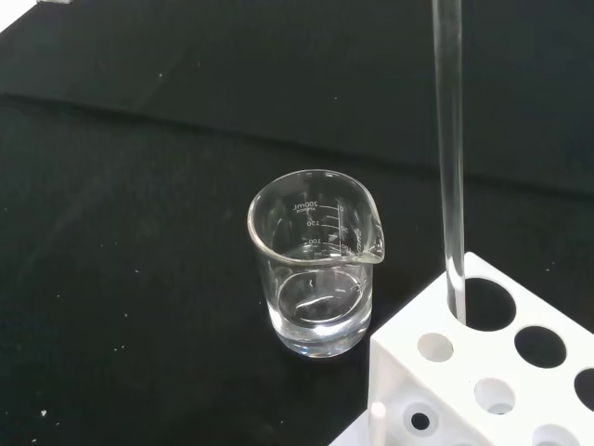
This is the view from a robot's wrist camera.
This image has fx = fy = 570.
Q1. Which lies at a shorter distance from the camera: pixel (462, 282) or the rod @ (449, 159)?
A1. rod @ (449, 159)

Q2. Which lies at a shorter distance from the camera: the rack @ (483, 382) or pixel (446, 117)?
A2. pixel (446, 117)

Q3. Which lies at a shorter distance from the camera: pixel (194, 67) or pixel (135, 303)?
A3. pixel (135, 303)

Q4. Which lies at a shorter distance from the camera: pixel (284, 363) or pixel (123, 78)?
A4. pixel (284, 363)

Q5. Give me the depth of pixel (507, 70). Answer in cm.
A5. 53.1

